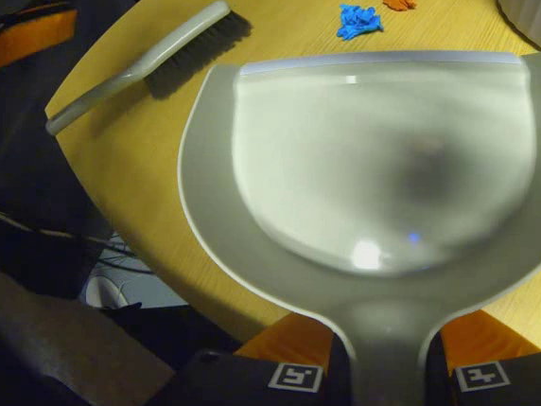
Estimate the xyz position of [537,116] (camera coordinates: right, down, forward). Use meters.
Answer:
(0.145, -0.052, 0.113)

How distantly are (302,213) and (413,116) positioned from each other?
0.09 m

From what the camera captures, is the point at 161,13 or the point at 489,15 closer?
the point at 489,15

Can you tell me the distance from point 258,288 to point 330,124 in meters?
0.11

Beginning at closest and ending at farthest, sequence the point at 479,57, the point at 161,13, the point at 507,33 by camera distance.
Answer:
the point at 479,57, the point at 507,33, the point at 161,13

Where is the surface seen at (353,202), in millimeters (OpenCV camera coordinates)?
(45, 0, 161)

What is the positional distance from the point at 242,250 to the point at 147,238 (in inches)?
8.17

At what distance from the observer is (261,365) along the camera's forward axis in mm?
84

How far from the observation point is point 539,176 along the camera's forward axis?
11.0 centimetres

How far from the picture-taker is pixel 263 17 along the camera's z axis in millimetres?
330

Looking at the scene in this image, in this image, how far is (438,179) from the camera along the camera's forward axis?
0.14 m

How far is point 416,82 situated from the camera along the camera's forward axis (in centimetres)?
14.8

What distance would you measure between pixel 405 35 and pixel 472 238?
247 mm

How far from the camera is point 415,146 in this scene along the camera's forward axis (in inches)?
5.90

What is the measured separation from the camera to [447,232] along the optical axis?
0.14 metres

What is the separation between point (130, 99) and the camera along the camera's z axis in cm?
40.2

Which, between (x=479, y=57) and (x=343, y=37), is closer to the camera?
(x=479, y=57)

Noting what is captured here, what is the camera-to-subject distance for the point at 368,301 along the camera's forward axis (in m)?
0.12

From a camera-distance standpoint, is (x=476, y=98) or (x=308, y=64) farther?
(x=308, y=64)

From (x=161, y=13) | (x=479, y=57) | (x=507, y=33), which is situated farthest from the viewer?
(x=161, y=13)

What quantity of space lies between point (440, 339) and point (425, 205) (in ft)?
0.27

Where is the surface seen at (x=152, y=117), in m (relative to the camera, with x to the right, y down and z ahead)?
(-0.161, -0.111, 0.360)

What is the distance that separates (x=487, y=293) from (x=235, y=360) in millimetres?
99
